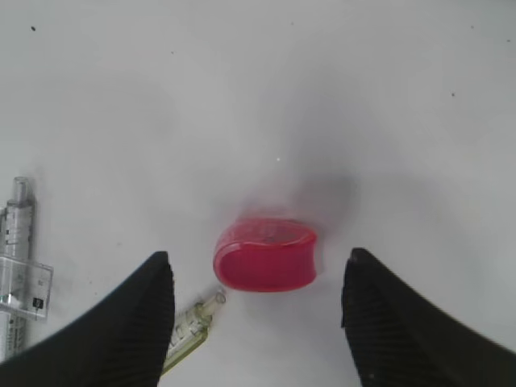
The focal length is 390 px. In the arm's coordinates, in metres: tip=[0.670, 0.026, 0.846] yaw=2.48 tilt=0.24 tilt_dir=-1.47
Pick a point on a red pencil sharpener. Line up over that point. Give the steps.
Red pencil sharpener: at (266, 256)
Spot straight below the gripper: (274, 203)
Error right in the picture ≈ 0.000 m
Error up in the picture ≈ -0.009 m
Picture right, in the arm's axes = (cos(yaw), sin(yaw)) = (cos(2.48), sin(2.48)) = (-0.789, 0.614)
Picture up, in the arm's axes = (-sin(yaw), cos(yaw)) = (-0.614, -0.789)
Move = error right * picture right + error up * picture up = 0.000 * (-0.789, 0.614) + (-0.009) * (-0.614, -0.789) = (0.006, 0.007) m
Goal = tip + move = (0.670, 0.026) + (0.006, 0.007) = (0.676, 0.033) m
Length of the move = sqrt(0.006^2 + 0.007^2) = 0.009 m
Lined up before the move (within 0.02 m)? 0.009 < 0.02, so yes
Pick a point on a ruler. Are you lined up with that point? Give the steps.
Ruler: at (21, 286)
Spot straight below the gripper: (274, 203)
Error right in the picture ≈ -0.118 m
Error up in the picture ≈ -0.042 m
Picture right, in the arm's axes = (cos(yaw), sin(yaw)) = (cos(2.48), sin(2.48)) = (-0.789, 0.614)
Picture up, in the arm's axes = (-sin(yaw), cos(yaw)) = (-0.614, -0.789)
Move = error right * picture right + error up * picture up = -0.118 * (-0.789, 0.614) + (-0.042) * (-0.614, -0.789) = (0.119, -0.039) m
Goal = tip + move = (0.670, 0.026) + (0.119, -0.039) = (0.789, -0.013) m
Length of the move = sqrt(0.119^2 + (-0.039)^2) = 0.125 m
Lined up (within 0.02 m)? 0.125 >= 0.02, so no
